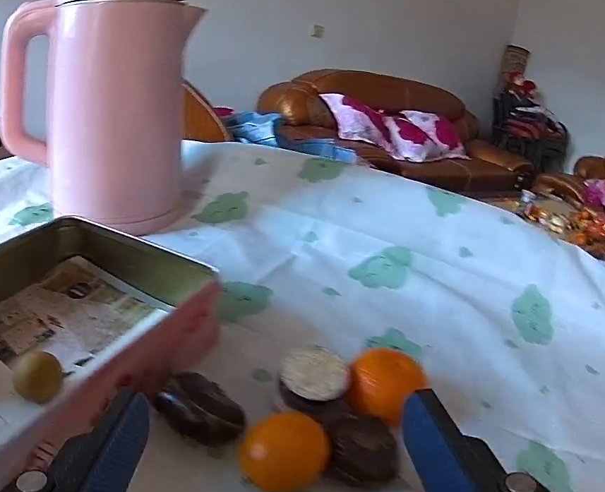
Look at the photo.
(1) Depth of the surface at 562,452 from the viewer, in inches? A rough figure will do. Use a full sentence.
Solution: Looking through the camera, the surface at 562,452 is about 8 in away.
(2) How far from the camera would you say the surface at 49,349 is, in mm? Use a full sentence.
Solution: The range from the camera to the surface at 49,349 is 227 mm.
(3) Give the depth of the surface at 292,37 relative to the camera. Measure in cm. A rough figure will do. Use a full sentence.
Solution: Looking through the camera, the surface at 292,37 is about 268 cm away.
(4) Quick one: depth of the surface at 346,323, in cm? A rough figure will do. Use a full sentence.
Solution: Looking through the camera, the surface at 346,323 is about 31 cm away.
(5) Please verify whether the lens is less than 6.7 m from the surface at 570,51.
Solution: Yes
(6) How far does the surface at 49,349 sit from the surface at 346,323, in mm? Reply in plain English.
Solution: Straight-line distance, the surface at 346,323 to the surface at 49,349: 202 mm.
